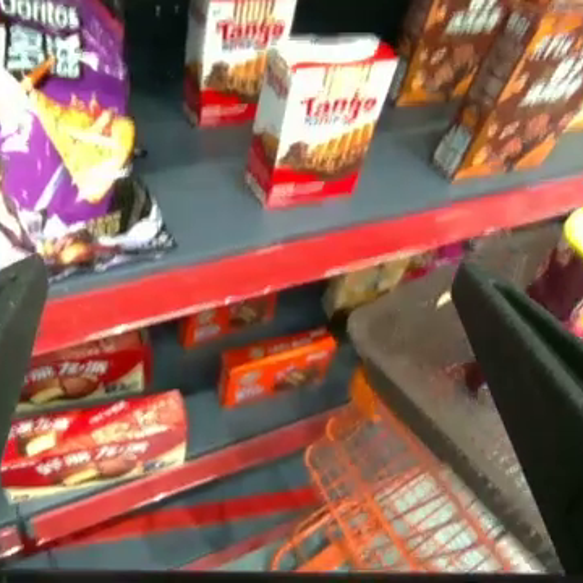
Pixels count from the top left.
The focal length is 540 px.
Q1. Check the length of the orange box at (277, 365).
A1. 7.2 inches.

